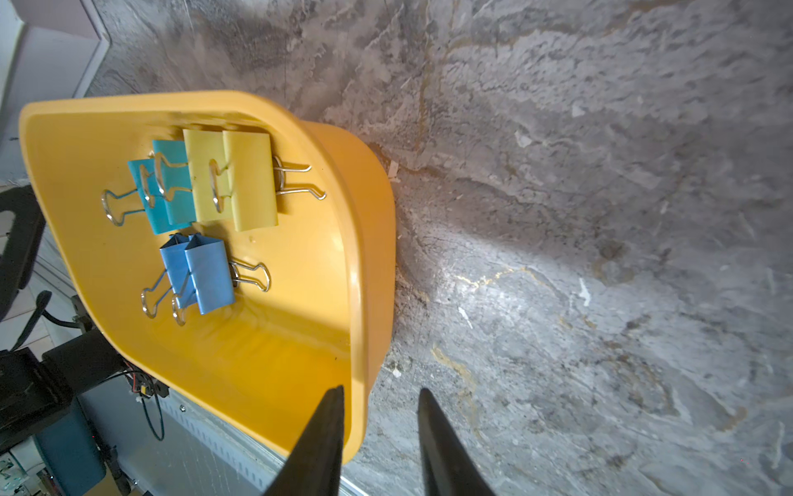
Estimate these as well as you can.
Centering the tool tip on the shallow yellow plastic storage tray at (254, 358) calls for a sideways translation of 3.6 inches left.
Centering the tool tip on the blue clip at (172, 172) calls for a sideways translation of 5.3 inches left.
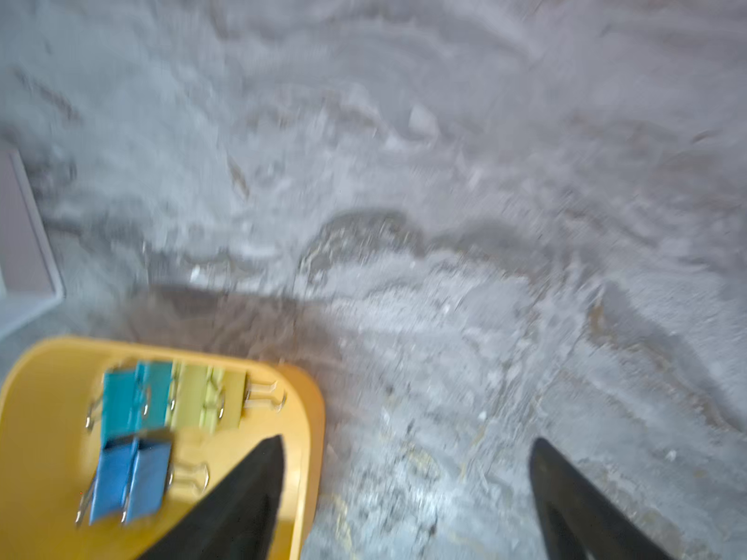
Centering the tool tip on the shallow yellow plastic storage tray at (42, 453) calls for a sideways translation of 12.3 inches left.
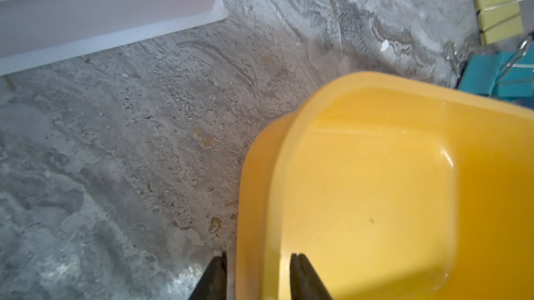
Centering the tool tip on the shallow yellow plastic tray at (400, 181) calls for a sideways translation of 4.4 inches right.
